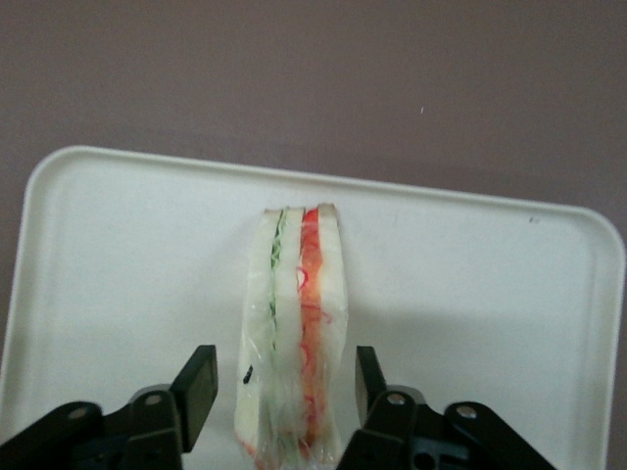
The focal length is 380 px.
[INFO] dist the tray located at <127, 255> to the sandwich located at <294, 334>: 5.0 in
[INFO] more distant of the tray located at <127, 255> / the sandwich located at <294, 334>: the tray
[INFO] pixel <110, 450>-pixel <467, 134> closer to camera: pixel <110, 450>
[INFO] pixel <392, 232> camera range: 9.9 in
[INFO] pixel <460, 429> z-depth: 3.9 in
